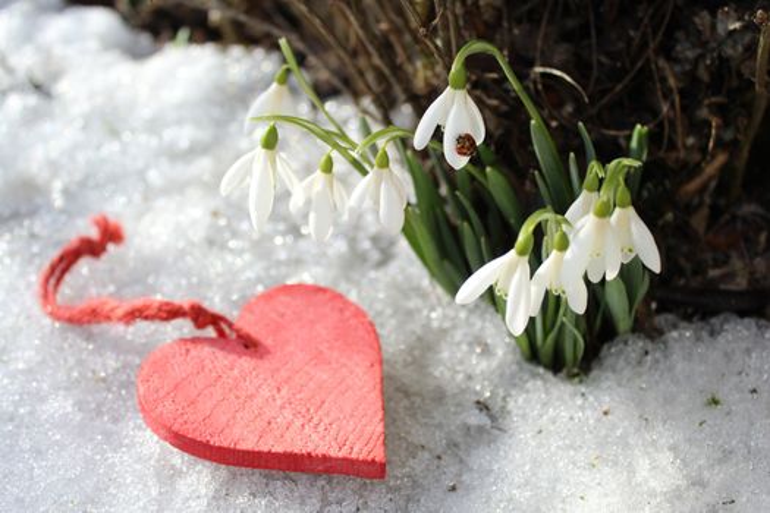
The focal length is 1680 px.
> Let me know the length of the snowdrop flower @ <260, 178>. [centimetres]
~2.7 centimetres
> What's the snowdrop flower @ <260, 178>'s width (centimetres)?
~1.8 centimetres
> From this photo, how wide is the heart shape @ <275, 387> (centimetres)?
~6.5 centimetres
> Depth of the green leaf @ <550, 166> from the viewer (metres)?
~0.446 metres
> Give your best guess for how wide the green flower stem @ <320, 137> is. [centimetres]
~0.3 centimetres
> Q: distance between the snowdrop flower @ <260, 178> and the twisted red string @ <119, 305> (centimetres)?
~8.2 centimetres
